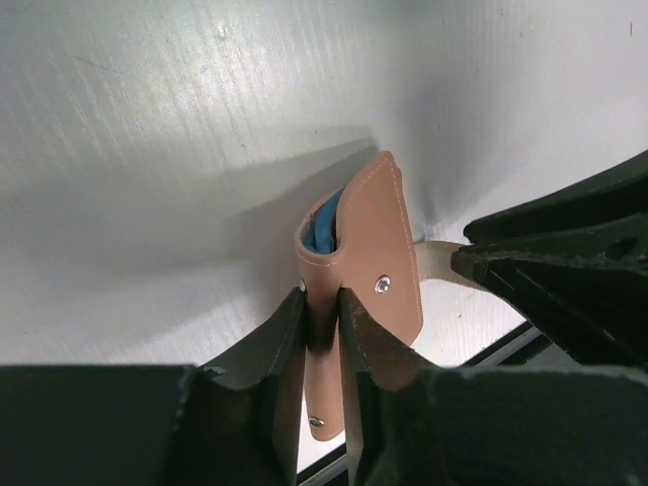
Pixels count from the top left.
The distance between the lens and the spot at (479, 342) is 10 in.
The photo places the spot at (339, 252) at a depth of 5 in.
Of the spot at (317, 47) and the spot at (514, 329), the shallower in depth is the spot at (317, 47).
The vector from the spot at (514, 329) to the spot at (174, 331) has a length of 9 in.
Seen from the camera, the spot at (90, 242) lies at a depth of 5 in.
The camera sees the spot at (174, 331) at a depth of 6 in.
